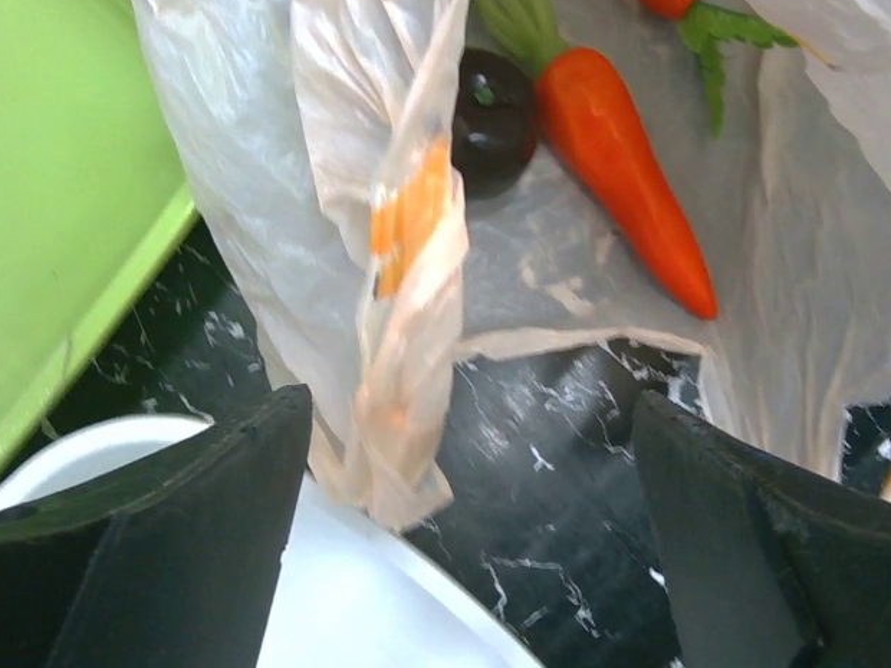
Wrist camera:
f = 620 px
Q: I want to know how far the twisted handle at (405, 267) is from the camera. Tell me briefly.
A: The depth is 6in.
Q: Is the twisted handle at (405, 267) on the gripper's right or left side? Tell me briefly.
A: Pretty sure it's left.
